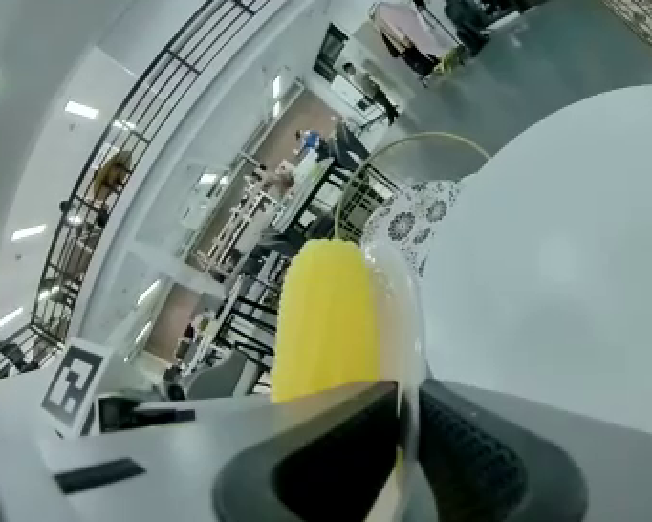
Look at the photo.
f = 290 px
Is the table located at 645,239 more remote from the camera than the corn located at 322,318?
Yes.

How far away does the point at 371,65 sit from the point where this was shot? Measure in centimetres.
Roughly 433.1 centimetres.

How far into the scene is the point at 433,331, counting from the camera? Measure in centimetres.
Roughly 37.0 centimetres.

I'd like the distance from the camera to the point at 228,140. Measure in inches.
Roughly 182.1 inches.

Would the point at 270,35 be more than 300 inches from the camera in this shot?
No.

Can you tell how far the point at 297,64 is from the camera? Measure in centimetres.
Roughly 465.6 centimetres.

